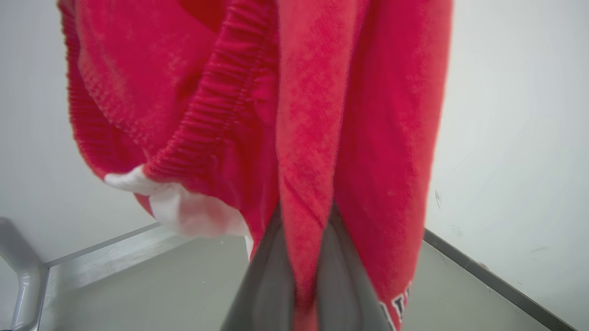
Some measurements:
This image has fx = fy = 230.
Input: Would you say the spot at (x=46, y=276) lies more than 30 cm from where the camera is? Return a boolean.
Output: True
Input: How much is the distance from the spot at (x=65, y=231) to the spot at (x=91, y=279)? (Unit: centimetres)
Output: 15.2
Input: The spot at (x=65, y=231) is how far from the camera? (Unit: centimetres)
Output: 61.2
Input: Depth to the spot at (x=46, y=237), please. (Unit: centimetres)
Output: 59.2
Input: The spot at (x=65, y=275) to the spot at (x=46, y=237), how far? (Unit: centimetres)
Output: 12.4
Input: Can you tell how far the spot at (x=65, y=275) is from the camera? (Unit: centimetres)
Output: 62.9
